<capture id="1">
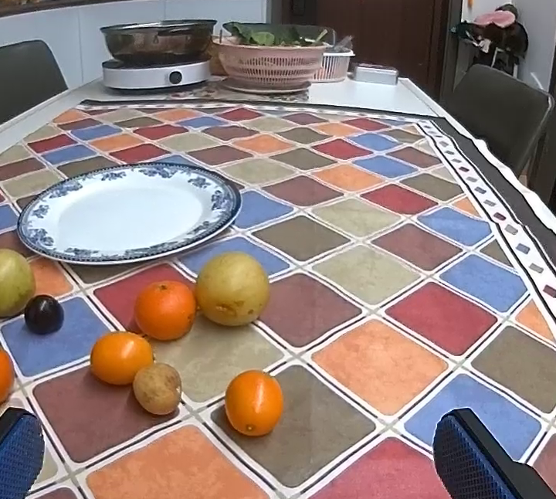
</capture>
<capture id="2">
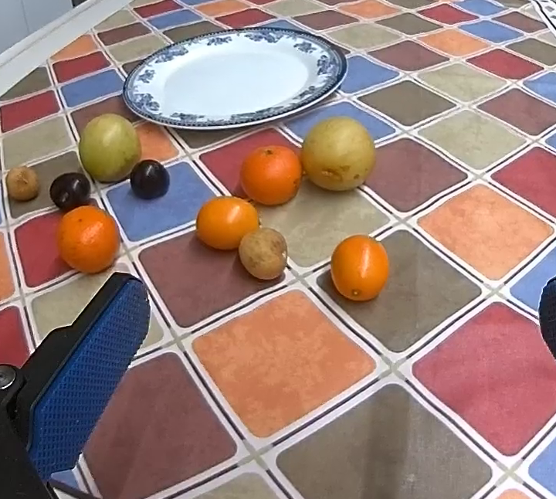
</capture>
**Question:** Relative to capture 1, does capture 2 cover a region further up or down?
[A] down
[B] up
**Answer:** [A] down

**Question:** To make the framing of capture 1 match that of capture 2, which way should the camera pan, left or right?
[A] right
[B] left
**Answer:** [B] left

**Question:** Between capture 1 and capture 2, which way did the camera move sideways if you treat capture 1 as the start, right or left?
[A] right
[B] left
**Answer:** [B] left

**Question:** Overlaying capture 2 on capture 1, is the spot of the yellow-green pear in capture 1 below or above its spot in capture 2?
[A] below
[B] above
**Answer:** [A] below

